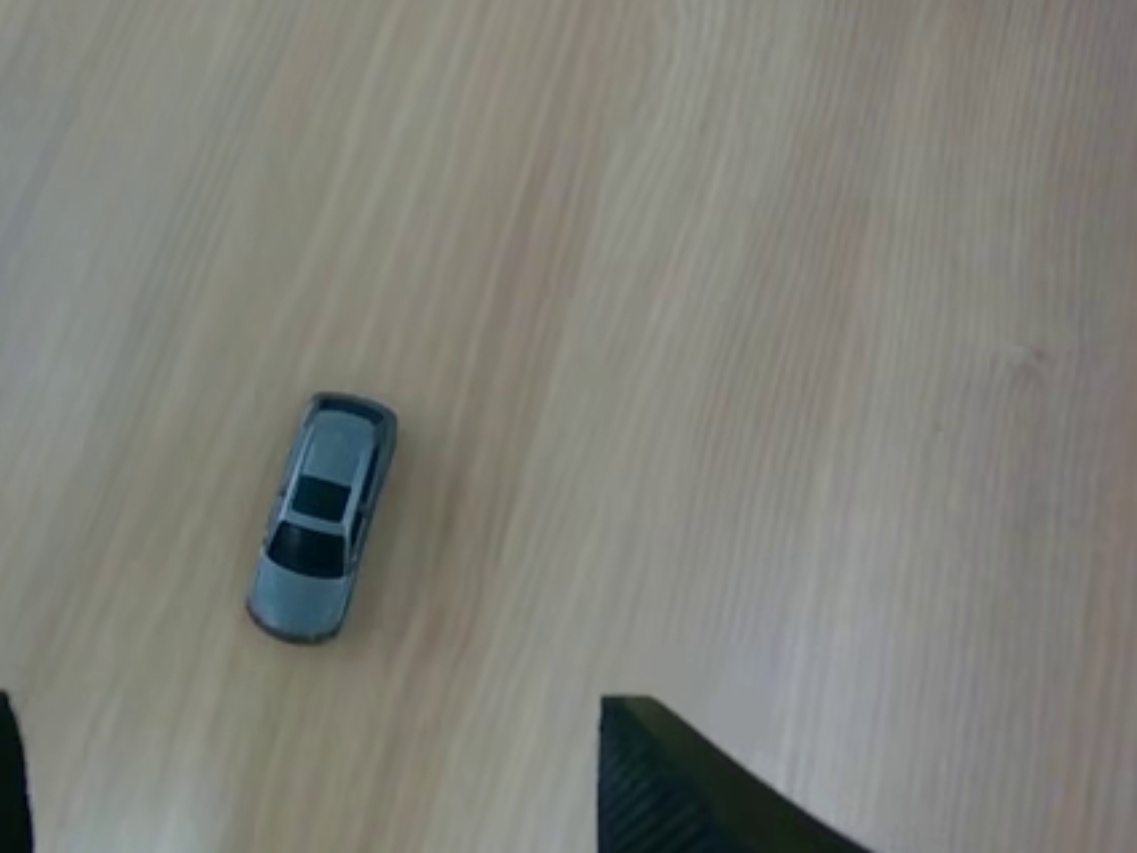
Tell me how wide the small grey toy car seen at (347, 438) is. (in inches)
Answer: It's about 1.0 in across.
